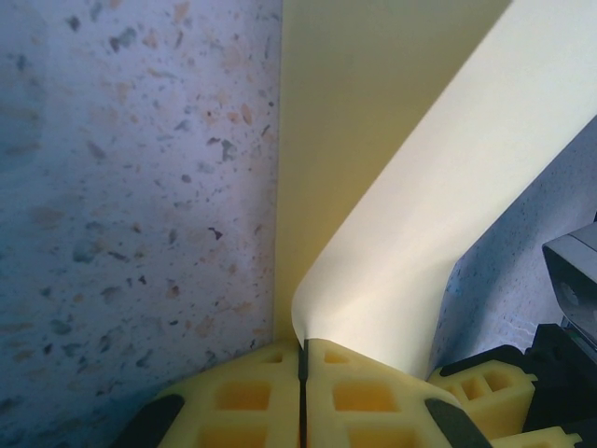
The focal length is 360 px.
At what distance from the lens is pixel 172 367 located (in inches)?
2.69

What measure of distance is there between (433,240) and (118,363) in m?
0.102

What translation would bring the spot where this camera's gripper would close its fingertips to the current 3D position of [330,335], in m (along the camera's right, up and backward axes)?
(0.008, 0.003, -0.007)

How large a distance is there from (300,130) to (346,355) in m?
0.048

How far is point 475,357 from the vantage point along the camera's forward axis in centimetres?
17.5

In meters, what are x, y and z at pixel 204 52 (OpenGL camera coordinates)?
(-0.015, 0.027, -0.057)

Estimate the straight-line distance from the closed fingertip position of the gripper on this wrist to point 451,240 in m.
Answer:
0.077

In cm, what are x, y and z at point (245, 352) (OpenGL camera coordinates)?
(-1.2, -2.9, -8.1)

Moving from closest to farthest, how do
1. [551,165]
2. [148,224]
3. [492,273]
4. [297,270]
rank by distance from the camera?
1. [148,224]
2. [297,270]
3. [492,273]
4. [551,165]

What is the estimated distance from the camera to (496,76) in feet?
0.324

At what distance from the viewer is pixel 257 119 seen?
6.8cm

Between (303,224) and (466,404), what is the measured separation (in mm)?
134

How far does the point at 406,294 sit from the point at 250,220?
0.248ft

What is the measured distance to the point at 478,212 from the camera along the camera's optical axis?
5.69 inches

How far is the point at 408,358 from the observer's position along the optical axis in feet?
0.488

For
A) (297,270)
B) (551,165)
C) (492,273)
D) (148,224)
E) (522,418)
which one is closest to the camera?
(148,224)

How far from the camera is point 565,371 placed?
0.157 m

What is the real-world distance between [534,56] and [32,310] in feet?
0.456

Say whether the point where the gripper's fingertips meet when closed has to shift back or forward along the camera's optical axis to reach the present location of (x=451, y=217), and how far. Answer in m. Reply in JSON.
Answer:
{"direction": "forward", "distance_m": 0.034}

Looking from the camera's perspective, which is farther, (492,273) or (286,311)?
(492,273)

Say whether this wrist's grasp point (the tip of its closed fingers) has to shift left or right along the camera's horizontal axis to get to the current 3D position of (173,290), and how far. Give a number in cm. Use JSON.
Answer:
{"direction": "left", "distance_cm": 2.4}

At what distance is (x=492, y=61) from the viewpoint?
94 mm

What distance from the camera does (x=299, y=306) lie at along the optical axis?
0.279ft

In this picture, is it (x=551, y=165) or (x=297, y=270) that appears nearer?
(x=297, y=270)

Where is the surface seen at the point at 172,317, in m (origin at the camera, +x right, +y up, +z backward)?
(-0.023, -0.017, -0.066)

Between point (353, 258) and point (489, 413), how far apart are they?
117 mm

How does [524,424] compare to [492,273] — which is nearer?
[524,424]
